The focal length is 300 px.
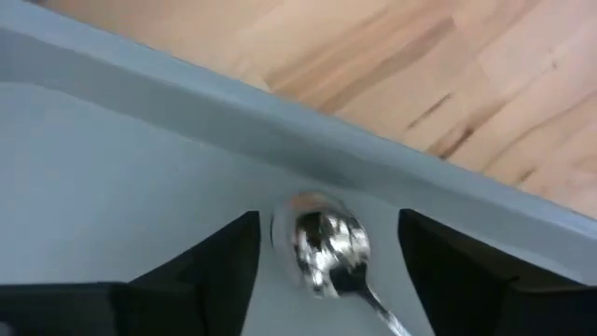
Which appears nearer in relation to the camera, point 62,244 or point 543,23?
point 62,244

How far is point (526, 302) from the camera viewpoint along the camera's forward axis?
0.05 metres

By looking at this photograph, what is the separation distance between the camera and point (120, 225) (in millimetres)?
112

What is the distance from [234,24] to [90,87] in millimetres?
57

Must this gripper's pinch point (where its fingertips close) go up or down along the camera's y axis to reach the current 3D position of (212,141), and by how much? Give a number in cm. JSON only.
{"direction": "up", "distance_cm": 3.0}

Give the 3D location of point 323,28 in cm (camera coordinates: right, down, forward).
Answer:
(0.9, -6.1, 12.8)

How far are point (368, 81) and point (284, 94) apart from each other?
0.125 ft

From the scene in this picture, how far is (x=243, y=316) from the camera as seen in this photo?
8.7cm

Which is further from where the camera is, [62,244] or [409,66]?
[409,66]

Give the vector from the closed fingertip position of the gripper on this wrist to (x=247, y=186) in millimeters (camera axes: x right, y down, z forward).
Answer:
(-31, -13, 10)

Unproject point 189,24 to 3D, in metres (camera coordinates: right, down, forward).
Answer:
(-0.044, -0.057, 0.118)

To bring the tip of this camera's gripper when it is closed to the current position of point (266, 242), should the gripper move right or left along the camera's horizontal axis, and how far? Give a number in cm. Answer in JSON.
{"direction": "left", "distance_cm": 2.4}

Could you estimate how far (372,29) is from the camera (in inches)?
5.19

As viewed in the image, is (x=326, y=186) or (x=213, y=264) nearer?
(x=213, y=264)

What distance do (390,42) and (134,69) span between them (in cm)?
10.3

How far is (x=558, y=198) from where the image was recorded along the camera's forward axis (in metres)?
0.15

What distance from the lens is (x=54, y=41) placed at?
8.9cm

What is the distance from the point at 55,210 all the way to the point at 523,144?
0.20 meters

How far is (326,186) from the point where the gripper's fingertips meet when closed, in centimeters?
2.0

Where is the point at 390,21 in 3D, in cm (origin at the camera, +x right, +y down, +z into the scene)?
(4.0, -6.6, 13.3)

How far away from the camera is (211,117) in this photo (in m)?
0.11

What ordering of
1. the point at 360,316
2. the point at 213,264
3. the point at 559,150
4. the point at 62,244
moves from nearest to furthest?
the point at 213,264, the point at 62,244, the point at 360,316, the point at 559,150

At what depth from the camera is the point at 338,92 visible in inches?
5.09

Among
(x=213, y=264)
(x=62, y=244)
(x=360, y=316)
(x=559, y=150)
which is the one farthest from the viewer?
(x=559, y=150)

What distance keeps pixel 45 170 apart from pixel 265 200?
7.9 centimetres

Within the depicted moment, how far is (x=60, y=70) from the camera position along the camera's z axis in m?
0.10
